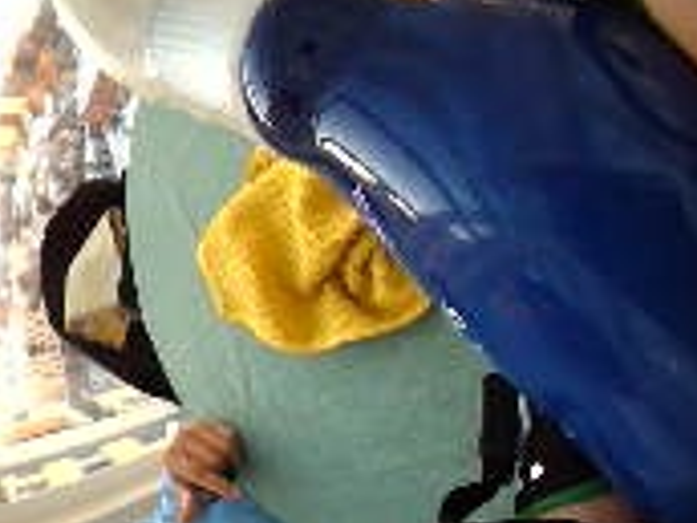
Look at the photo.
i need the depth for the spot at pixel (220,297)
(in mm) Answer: Approximately 313 millimeters.
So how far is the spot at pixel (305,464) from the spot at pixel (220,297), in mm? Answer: Approximately 196 millimeters.
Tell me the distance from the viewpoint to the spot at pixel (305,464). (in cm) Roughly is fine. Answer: Approximately 27 centimeters.
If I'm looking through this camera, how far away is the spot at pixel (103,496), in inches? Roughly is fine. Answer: Approximately 35 inches.
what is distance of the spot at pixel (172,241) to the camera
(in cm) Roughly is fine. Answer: Approximately 38 centimeters.
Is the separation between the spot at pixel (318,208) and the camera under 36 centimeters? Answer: Yes.
